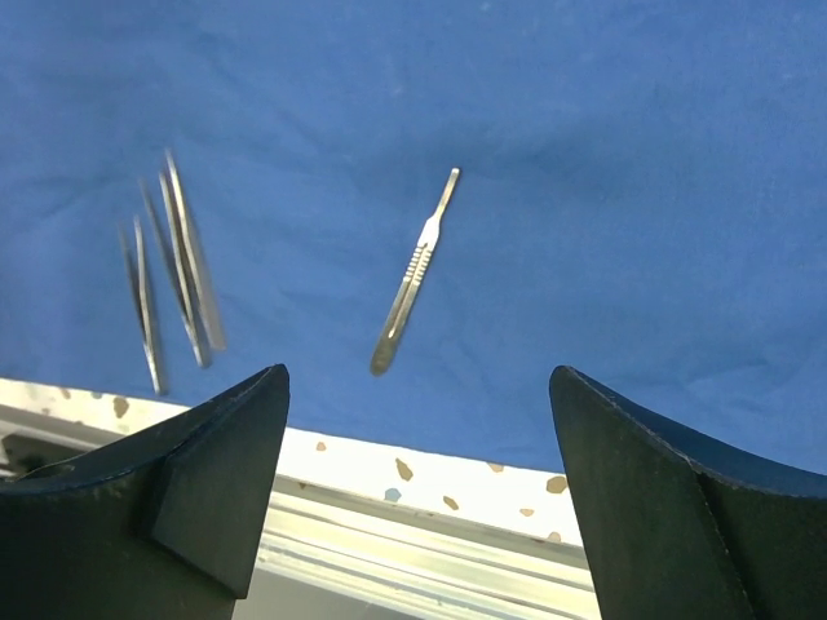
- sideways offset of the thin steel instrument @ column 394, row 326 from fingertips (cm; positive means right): -1.6
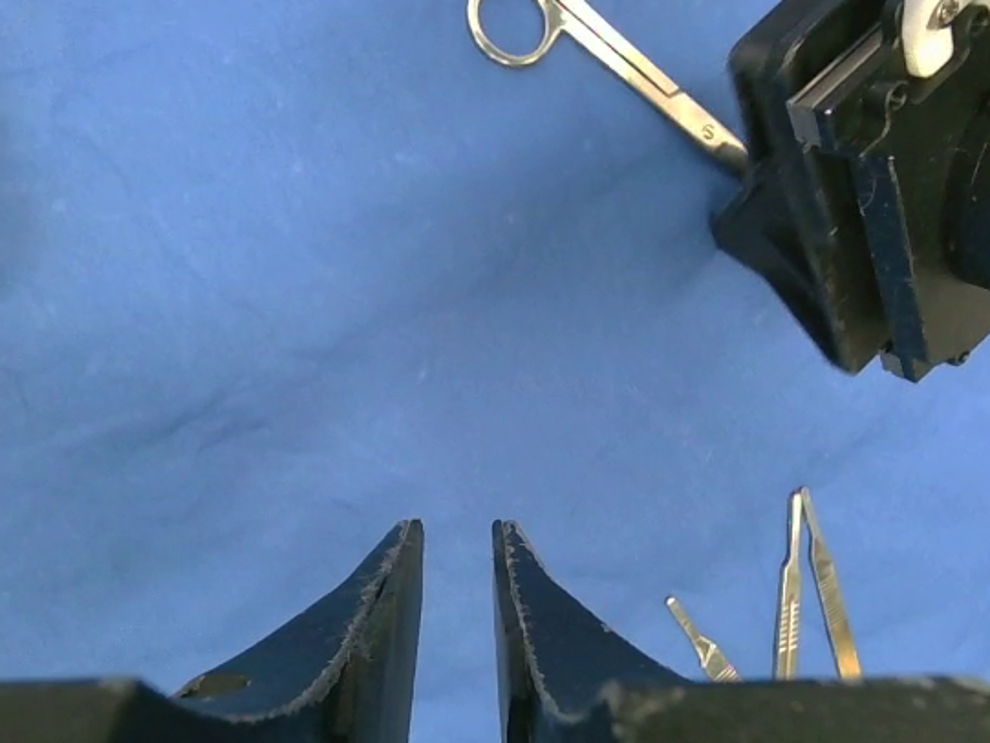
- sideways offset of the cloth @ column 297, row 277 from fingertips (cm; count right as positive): -4.9
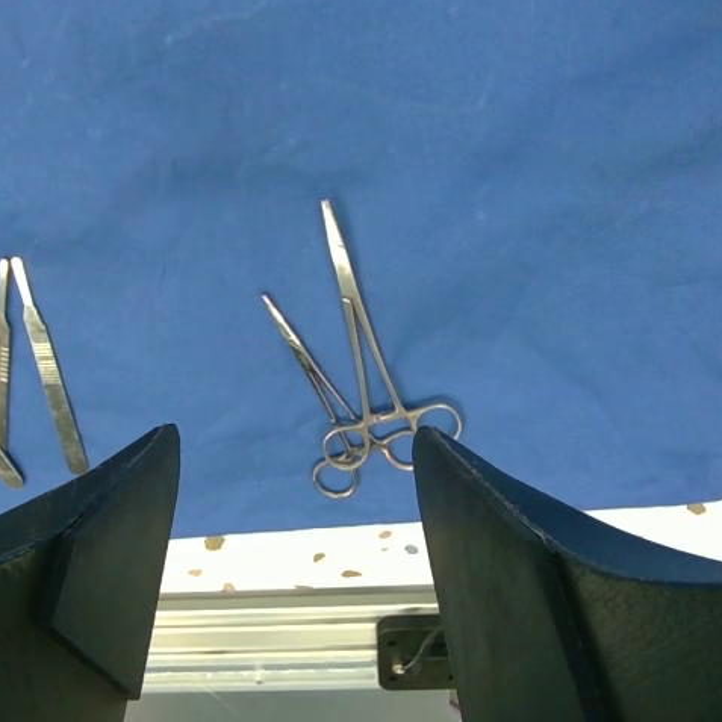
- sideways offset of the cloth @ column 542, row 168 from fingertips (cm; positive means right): 9.6
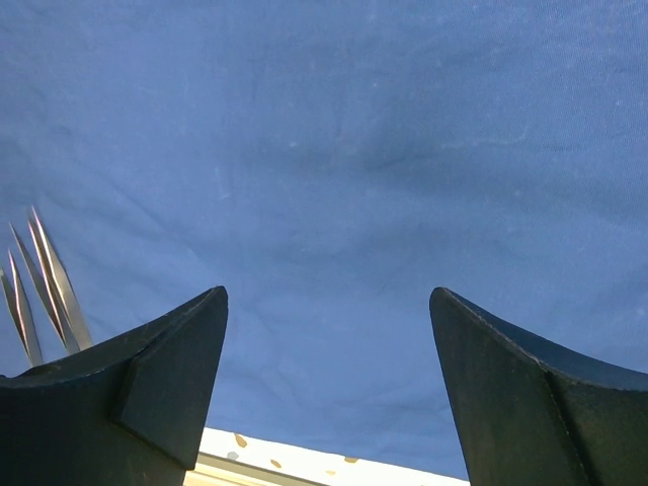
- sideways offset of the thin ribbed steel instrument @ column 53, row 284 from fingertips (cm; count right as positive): -21.8
